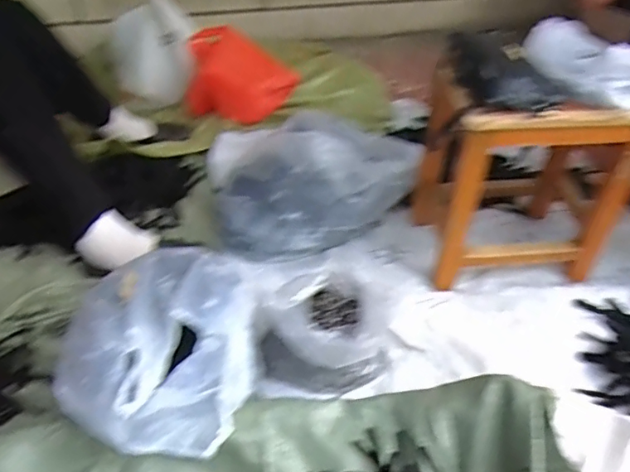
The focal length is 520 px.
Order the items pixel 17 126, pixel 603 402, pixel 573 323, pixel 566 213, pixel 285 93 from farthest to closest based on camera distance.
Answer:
pixel 285 93
pixel 566 213
pixel 17 126
pixel 573 323
pixel 603 402

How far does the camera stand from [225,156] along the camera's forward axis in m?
1.260

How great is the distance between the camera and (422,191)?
105.9 centimetres

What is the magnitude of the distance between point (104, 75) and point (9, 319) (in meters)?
0.827

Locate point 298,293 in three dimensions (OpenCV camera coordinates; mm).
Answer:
(-25, 90, 809)

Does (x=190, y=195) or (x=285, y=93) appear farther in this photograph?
(x=285, y=93)

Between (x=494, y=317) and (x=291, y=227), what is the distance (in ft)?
1.346

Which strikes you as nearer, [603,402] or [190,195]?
[603,402]

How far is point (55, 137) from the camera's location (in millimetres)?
1123

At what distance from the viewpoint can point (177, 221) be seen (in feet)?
3.631

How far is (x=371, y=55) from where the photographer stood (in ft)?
5.371

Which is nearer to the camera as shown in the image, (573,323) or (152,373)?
(152,373)

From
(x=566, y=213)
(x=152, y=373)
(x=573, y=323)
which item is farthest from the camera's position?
(x=566, y=213)

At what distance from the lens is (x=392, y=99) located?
138.0 cm

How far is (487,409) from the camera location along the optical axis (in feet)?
2.312

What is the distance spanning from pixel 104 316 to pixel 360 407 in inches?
15.90

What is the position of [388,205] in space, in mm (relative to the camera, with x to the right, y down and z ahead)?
(151, -62, 1061)

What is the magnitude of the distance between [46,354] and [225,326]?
1.198 ft

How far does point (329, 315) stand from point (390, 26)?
110.6cm

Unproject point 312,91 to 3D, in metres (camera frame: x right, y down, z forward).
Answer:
(-0.005, -0.407, 1.460)

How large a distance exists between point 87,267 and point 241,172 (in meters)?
0.348

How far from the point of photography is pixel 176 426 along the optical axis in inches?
28.17

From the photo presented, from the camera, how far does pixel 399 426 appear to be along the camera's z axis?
0.755m
